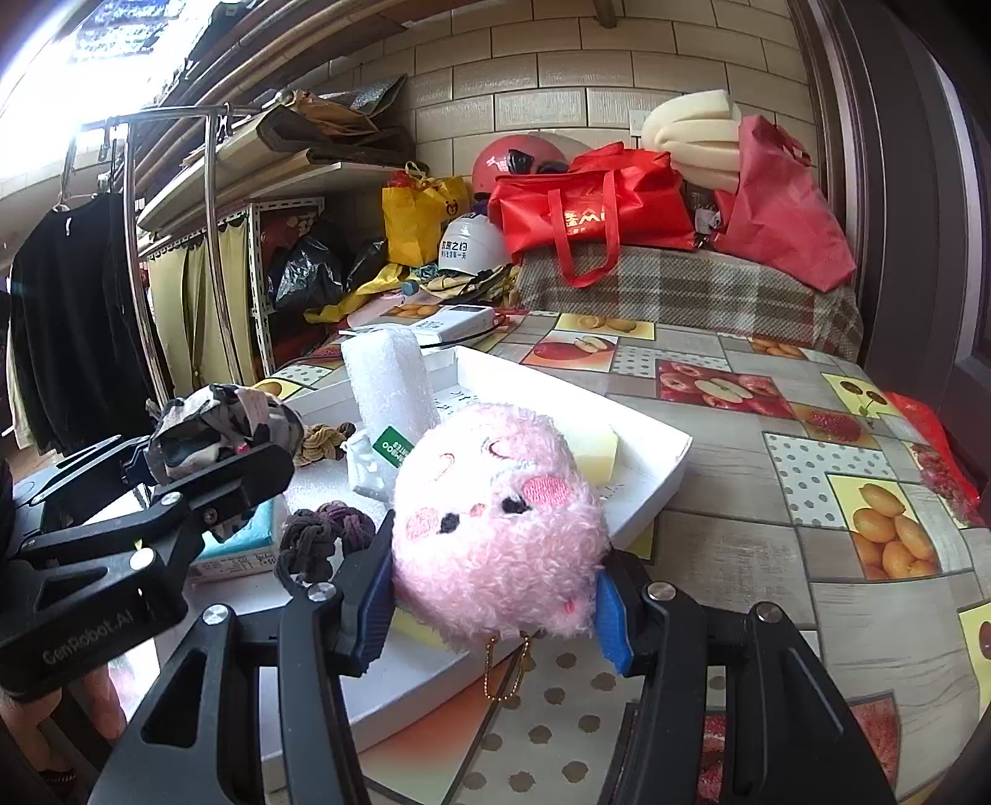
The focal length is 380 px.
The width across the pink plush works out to 5.3 cm.
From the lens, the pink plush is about 8.2 cm away.
